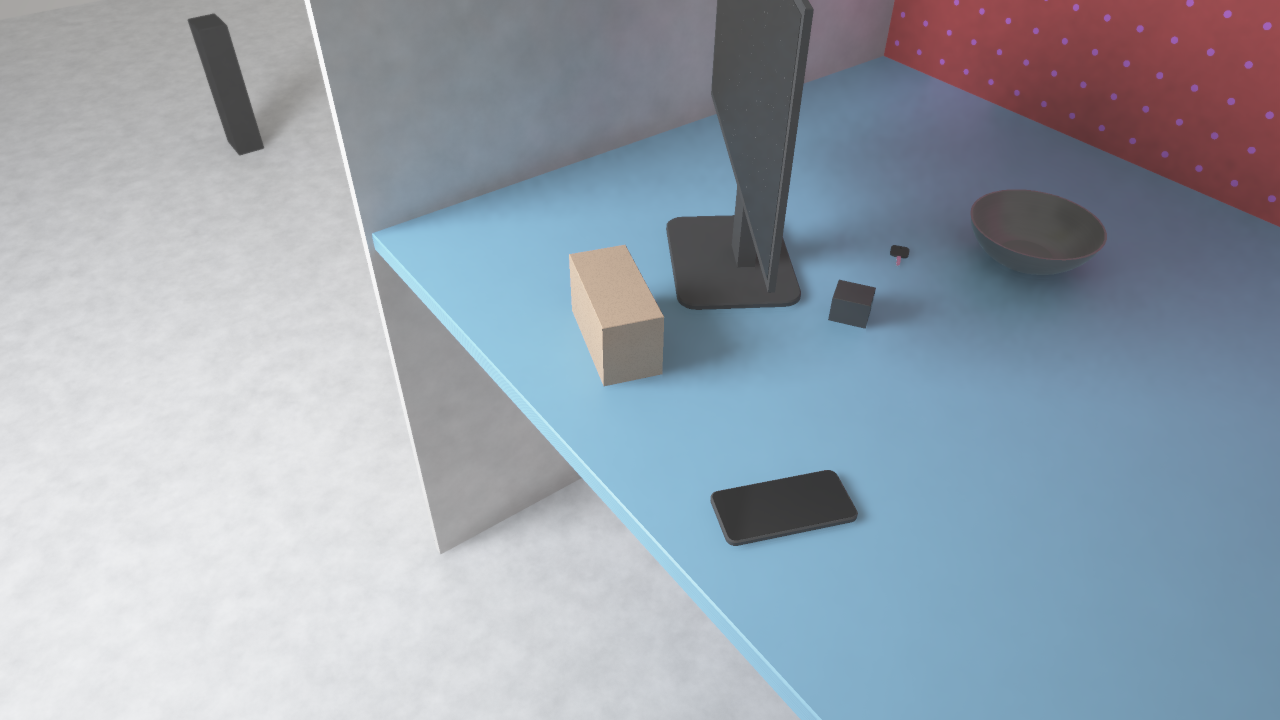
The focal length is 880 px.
### what is distance of the phone at column 782, row 507 to the camera
[1] 1.70 m
[2] 0.92 m
2

### Find the depth of the bowl at column 1036, row 231.
[1] 1.31 m
[2] 1.91 m
1

### From the box at column 616, row 315, how far is the monitor at column 758, row 157?
[1] 0.07 m
[2] 0.13 m
[3] 0.24 m
3

### What distance is the monitor at column 758, row 157 from the camera at?
[1] 0.65 m
[2] 1.56 m
[3] 1.01 m
3

### is the point at column 698, row 619 nearer to camera compared to the box at column 616, row 315
[1] Yes
[2] No
2

### Range to the point at column 1016, row 26?
[1] 1.56 m
[2] 0.89 m
1

